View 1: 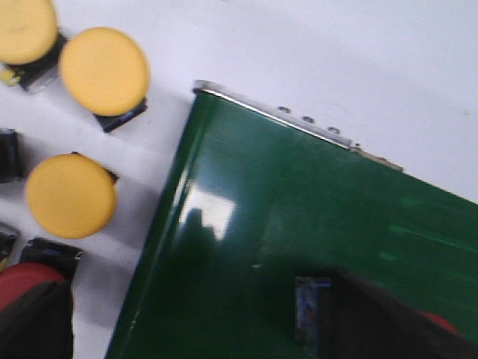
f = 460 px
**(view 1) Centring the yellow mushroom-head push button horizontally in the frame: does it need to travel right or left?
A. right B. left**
A

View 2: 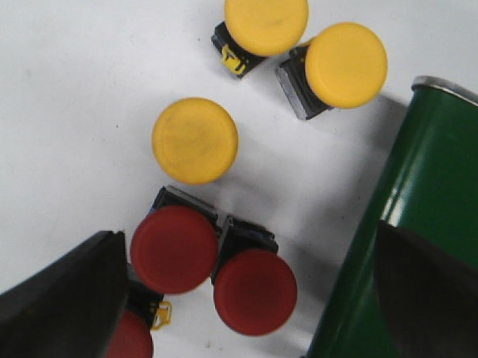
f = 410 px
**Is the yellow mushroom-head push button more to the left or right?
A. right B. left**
A

